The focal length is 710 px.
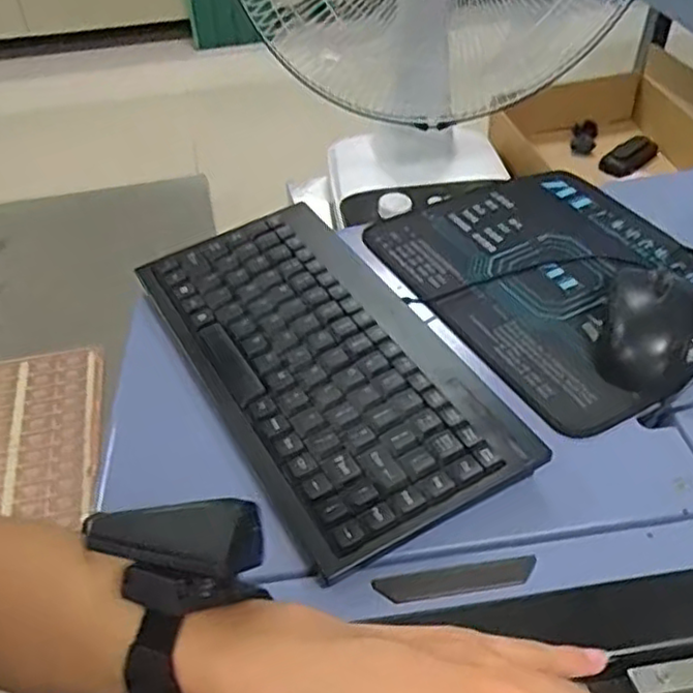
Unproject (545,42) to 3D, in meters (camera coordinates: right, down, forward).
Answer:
(0.237, -0.361, 0.878)

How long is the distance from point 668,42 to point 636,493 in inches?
81.31

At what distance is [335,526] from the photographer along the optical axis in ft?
1.224

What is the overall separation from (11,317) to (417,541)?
31.86 inches

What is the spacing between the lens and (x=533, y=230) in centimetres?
58.3

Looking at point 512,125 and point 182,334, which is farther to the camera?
point 512,125

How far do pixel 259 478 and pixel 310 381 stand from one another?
0.234 ft

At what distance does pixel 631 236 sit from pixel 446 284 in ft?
0.529

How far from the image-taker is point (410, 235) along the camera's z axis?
1.938 ft

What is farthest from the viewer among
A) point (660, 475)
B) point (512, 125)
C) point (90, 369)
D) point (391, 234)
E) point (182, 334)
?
point (512, 125)

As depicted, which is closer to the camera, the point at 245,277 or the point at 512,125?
the point at 245,277

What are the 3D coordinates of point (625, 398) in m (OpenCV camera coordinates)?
(0.176, 0.033, 0.454)

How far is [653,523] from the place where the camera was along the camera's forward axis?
0.393 m

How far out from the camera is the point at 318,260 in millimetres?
521

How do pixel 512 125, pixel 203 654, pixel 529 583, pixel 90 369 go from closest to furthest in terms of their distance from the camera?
1. pixel 203 654
2. pixel 529 583
3. pixel 90 369
4. pixel 512 125

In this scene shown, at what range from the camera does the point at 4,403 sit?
32.64 inches

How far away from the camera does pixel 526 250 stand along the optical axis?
56.2 centimetres

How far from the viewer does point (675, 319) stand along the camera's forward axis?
0.462m

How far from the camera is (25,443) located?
2.601 feet

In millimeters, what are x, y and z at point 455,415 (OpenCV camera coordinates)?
(63, 40, 415)

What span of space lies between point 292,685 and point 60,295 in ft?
2.917

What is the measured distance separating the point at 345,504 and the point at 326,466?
0.085 feet

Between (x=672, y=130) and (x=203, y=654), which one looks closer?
(x=203, y=654)
